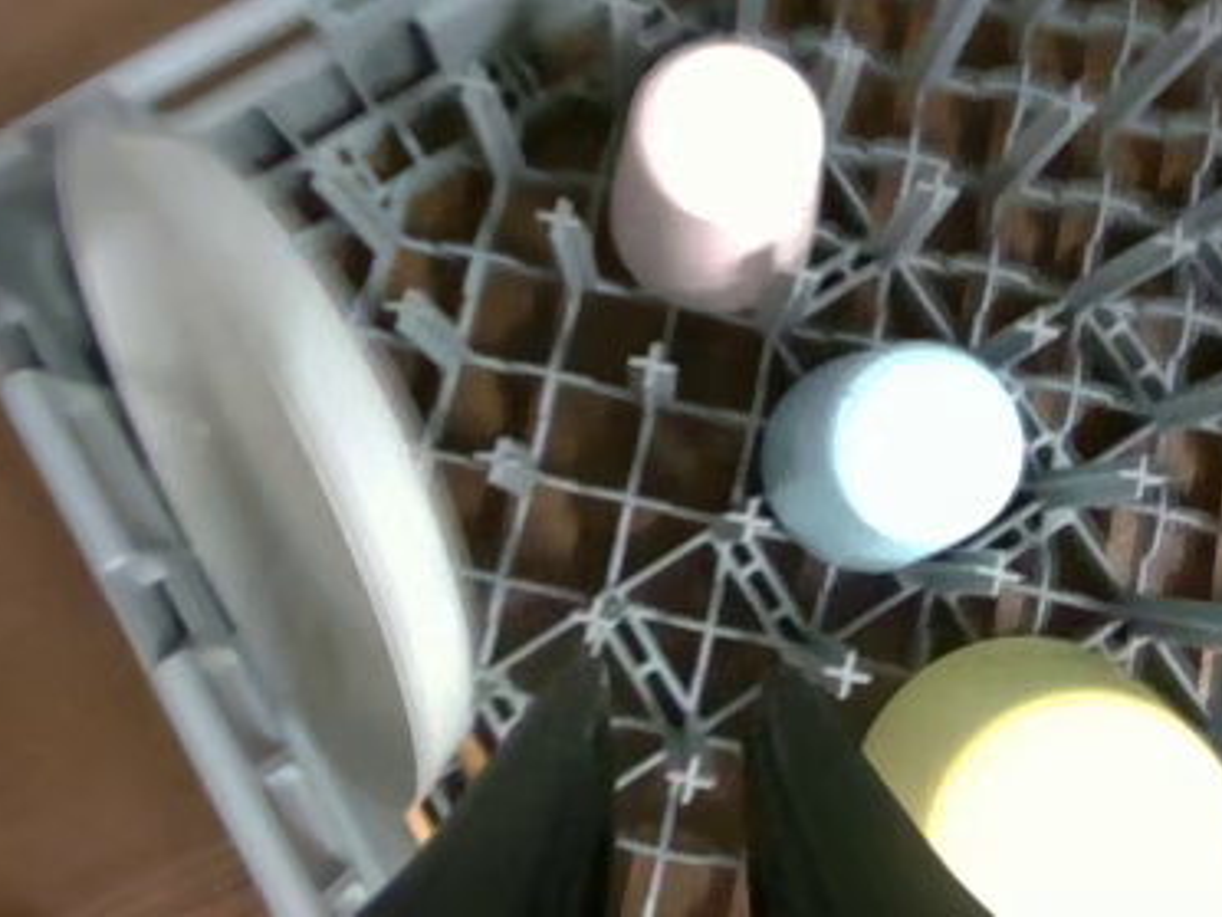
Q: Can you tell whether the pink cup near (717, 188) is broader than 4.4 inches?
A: nope
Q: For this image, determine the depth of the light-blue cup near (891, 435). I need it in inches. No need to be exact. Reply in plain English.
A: Estimated at 12 inches.
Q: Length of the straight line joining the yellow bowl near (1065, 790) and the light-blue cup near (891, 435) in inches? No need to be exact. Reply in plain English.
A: The distance is about 4 inches.
